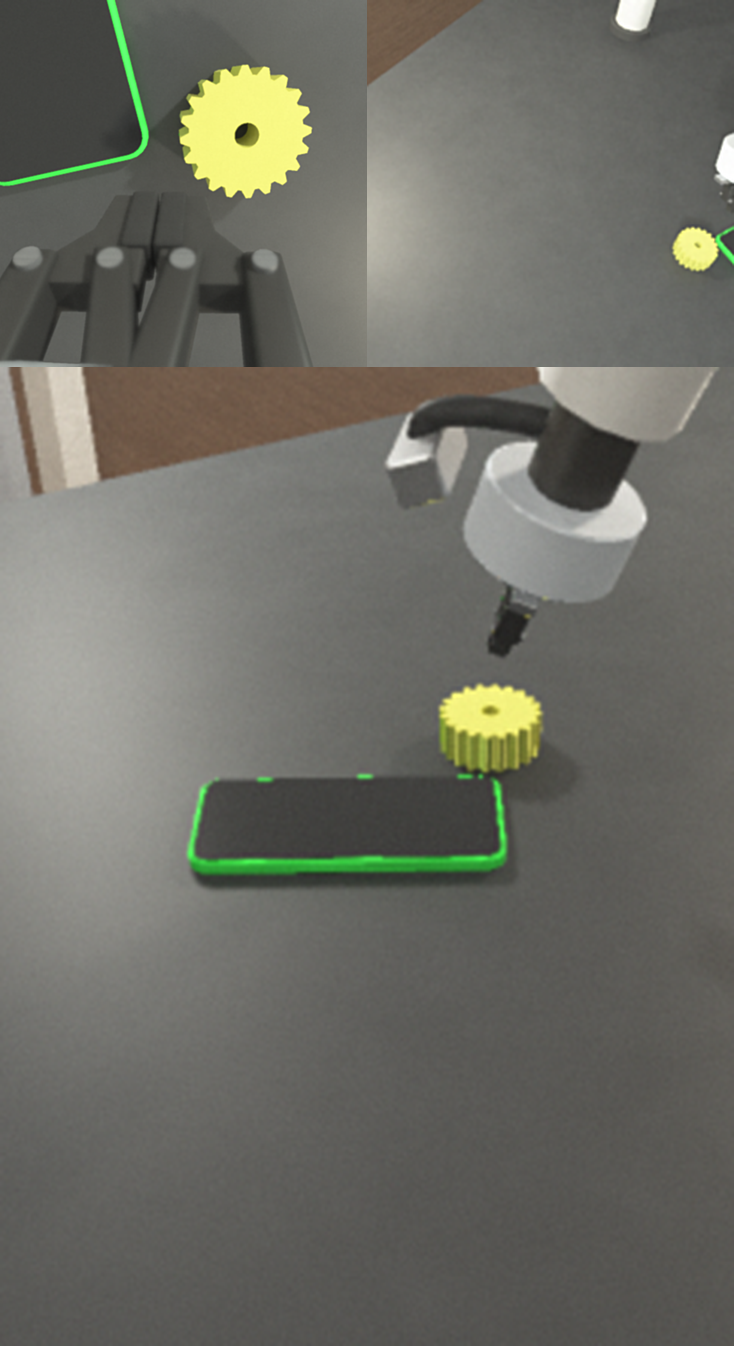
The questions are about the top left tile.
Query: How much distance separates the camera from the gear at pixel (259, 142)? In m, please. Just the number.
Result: 0.142
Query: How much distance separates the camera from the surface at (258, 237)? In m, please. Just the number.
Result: 0.180
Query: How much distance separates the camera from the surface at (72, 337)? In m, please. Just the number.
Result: 0.193
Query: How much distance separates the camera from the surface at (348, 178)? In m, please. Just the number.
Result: 0.172
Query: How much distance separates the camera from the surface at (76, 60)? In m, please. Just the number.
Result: 0.143
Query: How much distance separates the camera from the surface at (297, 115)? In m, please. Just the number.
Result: 0.139
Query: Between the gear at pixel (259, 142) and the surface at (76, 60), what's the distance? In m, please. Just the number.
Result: 0.082
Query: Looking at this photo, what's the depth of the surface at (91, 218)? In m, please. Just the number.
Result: 0.173
